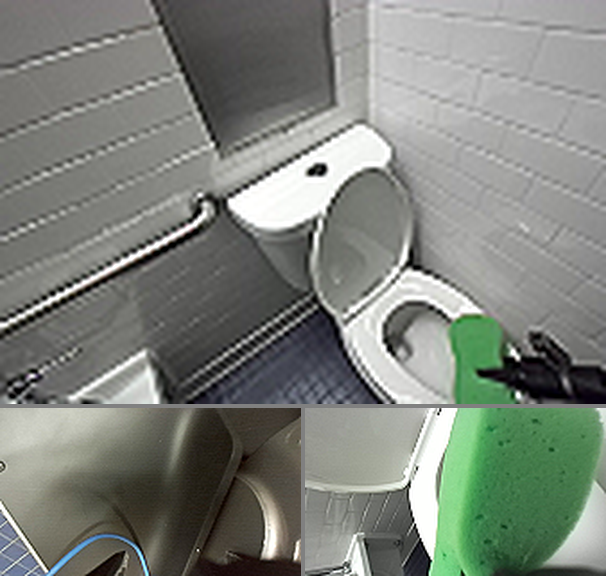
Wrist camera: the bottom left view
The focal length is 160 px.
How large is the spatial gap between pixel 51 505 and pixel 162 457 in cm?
10.9

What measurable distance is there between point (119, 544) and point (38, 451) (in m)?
0.11

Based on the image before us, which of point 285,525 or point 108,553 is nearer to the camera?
point 285,525

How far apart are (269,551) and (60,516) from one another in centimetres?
16.3

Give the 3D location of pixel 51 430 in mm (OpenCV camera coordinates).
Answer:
(-76, -52, 125)

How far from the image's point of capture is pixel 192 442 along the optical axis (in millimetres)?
150

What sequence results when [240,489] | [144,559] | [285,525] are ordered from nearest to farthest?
[285,525] → [240,489] → [144,559]

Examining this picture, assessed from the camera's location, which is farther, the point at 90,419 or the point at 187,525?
the point at 187,525

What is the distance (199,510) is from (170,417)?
91mm

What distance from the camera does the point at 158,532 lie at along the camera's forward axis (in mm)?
173

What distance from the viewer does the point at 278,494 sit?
0.351 feet

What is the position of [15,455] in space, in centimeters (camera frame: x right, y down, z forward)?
(-10.2, -3.2, 12.2)

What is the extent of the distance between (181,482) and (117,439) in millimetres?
72

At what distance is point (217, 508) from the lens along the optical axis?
0.14 m

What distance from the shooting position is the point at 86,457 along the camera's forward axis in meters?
0.14

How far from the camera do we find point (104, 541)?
0.16 meters

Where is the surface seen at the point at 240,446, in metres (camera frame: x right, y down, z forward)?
(0.073, -0.040, 0.126)

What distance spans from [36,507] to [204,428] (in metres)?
0.16

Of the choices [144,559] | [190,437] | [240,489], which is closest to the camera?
[240,489]

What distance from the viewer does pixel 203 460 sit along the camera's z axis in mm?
143

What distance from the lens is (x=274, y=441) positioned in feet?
0.39

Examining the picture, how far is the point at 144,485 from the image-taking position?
158mm
